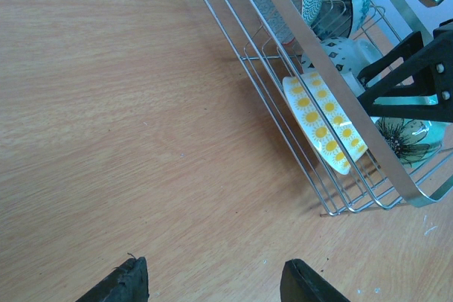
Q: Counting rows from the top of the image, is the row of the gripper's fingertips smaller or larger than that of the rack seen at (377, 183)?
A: larger
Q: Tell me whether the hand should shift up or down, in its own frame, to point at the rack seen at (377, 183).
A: down
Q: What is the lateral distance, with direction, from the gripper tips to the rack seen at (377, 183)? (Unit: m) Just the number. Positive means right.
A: 0.209
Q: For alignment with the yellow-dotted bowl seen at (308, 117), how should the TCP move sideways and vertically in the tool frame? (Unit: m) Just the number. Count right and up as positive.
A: 0.084, 0.000
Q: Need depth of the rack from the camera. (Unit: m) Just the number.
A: 0.374
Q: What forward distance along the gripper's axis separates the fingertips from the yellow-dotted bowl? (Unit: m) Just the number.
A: 0.191
